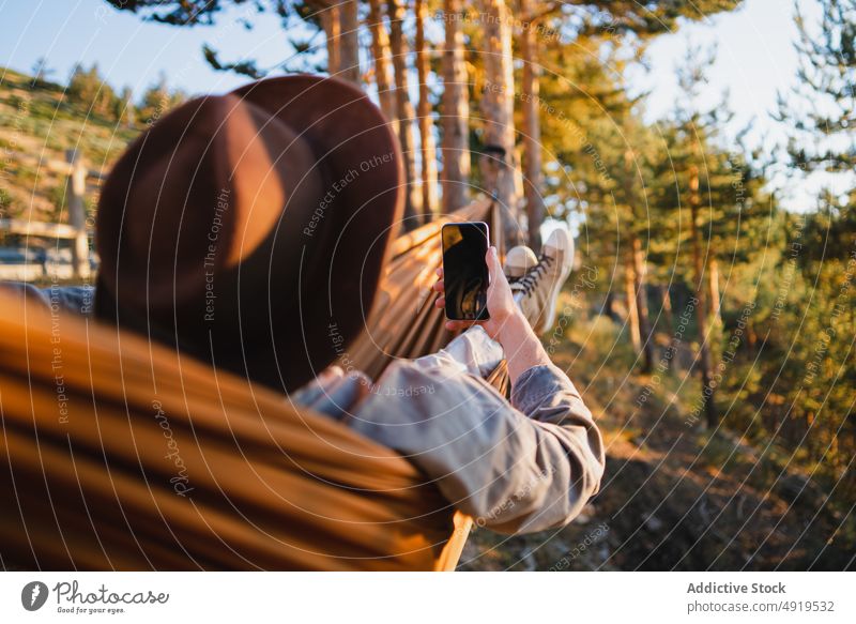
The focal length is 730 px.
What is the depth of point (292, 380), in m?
0.866
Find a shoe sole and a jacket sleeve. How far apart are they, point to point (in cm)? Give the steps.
Shoe sole: at (560, 282), depth ≈ 182.9 cm
Jacket sleeve: at (492, 442), depth ≈ 83.6 cm
Difference in the image plane ≈ 34.0 cm
Depth difference = 182.9 - 83.6 = 99.3 cm
Distance = √(difference in the image plane² + depth difference²) = √(34.0² + 99.3²) = 105.0 cm
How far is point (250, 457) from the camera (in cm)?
83.9
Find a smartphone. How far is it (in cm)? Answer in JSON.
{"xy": [465, 271], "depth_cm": 110.2}
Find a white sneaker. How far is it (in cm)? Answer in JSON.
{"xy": [545, 280], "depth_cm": 171.9}
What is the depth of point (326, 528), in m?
0.891
